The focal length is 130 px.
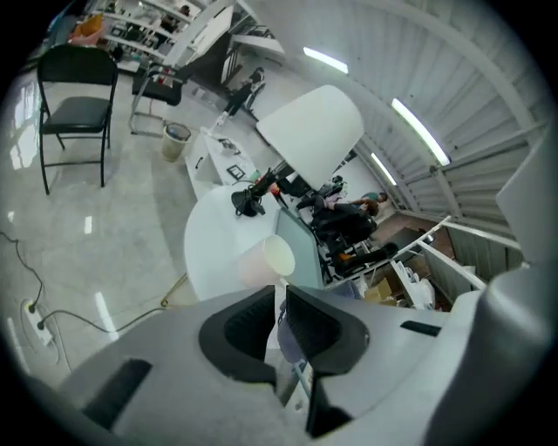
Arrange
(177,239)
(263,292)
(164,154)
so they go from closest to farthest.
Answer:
(263,292) → (177,239) → (164,154)

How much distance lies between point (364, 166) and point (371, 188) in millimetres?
852

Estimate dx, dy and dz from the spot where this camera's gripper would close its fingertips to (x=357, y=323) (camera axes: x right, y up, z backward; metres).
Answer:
(0.028, 0.007, 0.063)

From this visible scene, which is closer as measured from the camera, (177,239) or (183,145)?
(177,239)

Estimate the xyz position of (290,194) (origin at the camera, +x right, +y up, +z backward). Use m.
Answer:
(0.163, 0.386, -1.758)

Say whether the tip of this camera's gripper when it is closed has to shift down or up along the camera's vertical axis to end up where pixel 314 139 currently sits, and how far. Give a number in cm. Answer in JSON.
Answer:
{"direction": "up", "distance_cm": 19.6}

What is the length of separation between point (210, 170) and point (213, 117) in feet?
7.888

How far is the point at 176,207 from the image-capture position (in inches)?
33.30

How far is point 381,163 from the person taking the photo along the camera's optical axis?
11.050 ft

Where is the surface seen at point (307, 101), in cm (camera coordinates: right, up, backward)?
(5.2, 22.1, -18.6)

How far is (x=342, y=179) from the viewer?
308.9 centimetres

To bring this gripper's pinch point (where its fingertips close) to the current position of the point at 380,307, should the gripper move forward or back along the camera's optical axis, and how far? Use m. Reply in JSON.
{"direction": "back", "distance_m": 0.055}

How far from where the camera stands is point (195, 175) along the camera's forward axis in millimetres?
974

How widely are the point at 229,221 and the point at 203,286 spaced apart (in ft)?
0.543

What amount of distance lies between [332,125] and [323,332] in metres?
0.273

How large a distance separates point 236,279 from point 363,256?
5.426 ft

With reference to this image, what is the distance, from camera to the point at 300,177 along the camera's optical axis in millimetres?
1615

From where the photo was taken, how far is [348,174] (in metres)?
4.472

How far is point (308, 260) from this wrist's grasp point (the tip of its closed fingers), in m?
0.407

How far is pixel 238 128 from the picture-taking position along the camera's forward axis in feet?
10.262

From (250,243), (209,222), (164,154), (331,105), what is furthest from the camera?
(164,154)

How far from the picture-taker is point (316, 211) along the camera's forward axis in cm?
203.2

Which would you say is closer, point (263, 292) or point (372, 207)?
point (263, 292)

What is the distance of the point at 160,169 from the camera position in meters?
0.855

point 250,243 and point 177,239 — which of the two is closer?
point 250,243

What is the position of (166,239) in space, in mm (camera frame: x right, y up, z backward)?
(-711, -102, -692)

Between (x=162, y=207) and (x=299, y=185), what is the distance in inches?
58.27
